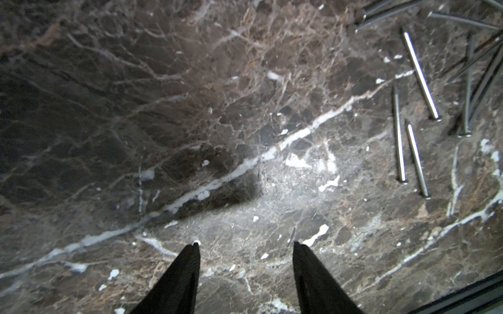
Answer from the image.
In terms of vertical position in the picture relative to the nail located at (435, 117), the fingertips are further down.
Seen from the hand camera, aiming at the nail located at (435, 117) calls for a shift up.
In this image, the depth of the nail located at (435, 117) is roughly 13.7 cm.
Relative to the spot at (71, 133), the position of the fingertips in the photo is lower.
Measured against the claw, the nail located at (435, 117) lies right.
